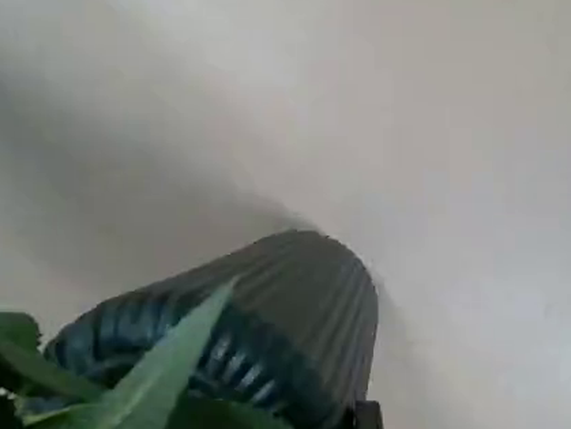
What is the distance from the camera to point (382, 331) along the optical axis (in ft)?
1.106

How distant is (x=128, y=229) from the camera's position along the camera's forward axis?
358 millimetres

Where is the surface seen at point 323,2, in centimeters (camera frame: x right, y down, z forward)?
(2.5, -13.7, 34.5)

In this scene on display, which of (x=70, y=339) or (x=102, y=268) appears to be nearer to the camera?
(x=70, y=339)

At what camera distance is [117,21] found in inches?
14.19

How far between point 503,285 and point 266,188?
0.550 feet

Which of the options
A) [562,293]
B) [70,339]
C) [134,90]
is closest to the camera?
[70,339]

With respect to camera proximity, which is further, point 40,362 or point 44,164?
point 44,164

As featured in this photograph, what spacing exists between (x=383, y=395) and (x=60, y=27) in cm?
31.9

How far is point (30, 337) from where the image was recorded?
124 millimetres

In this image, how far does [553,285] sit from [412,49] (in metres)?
0.180

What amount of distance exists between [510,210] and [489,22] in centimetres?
12.2

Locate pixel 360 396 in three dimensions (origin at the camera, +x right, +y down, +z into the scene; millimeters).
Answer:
(24, 59, 165)

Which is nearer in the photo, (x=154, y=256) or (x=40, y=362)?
(x=40, y=362)

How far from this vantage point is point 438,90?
33.7 centimetres

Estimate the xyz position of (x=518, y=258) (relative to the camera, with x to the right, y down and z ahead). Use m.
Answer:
(0.152, 0.028, 0.330)

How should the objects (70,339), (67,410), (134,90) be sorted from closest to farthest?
1. (67,410)
2. (70,339)
3. (134,90)

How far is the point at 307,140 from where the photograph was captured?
34.6 cm

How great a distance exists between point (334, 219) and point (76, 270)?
0.567 feet

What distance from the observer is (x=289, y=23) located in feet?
1.140

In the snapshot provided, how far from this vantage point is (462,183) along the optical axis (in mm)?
335

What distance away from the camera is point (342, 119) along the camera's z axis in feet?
1.126

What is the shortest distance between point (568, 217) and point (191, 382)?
0.292 meters
